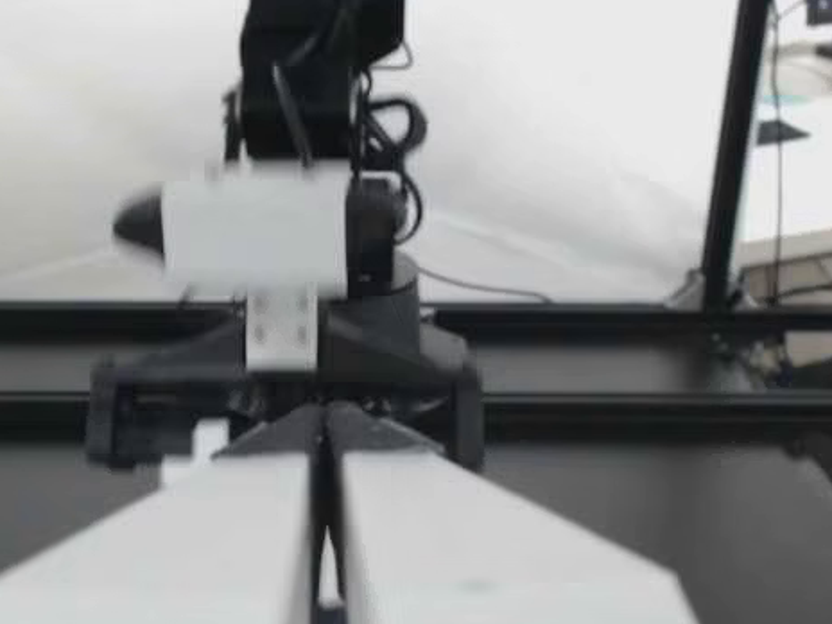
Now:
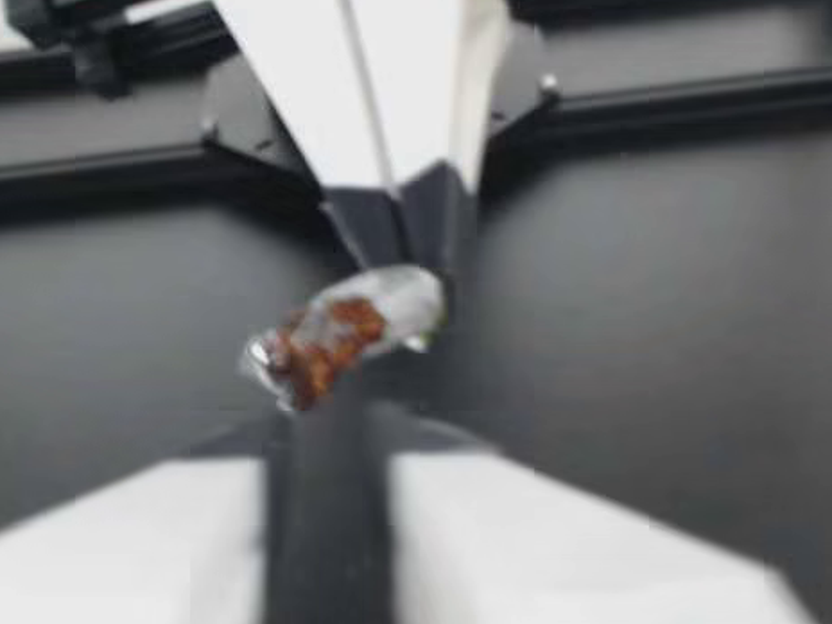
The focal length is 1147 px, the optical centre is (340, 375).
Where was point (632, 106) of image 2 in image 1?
[535, 406]
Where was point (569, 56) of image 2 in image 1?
[490, 363]
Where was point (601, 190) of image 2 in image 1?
[505, 468]
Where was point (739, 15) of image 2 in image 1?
[627, 348]
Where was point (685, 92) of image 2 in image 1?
[577, 400]
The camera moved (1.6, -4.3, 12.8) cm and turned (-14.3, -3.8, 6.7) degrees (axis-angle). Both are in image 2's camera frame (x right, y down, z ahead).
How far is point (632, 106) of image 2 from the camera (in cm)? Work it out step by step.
In image 1: (535, 406)
Lens distortion: small
Corrected for the turn = (535, 406) rotated by (14.3, 3.8, -6.7) degrees = (606, 85)
Disparity in x = 606 − 632 = -26 px
Pixels from centre = 606 − 340 = 266 px
Depth = (focal length × move right − pixels from centre × move ahead) ÷ disparity = (1147 × 1.6 − 266 × 12.8) ÷ (-26) = (1835.2 − 3404.8) ÷ (-26) = -1569.6 ÷ (-26) = 60.4 cm
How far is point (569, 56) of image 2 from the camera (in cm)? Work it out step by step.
In image 1: (490, 363)
Lens distortion: small
Corrected for the turn = (490, 363) rotated by (14.3, 3.8, -6.7) degrees = (556, 45)
Disparity in x = 556 − 569 = -13 px
Pixels from centre = 556 − 340 = 216 px
Depth = (focal length × move right − pixels from centre × move ahead) ÷ disparity = (1147 × 1.6 − 216 × 12.8) ÷ (-13) = (1835.2 − 2764.8) ÷ (-13) = -929.6 ÷ (-13) = 71.5 cm
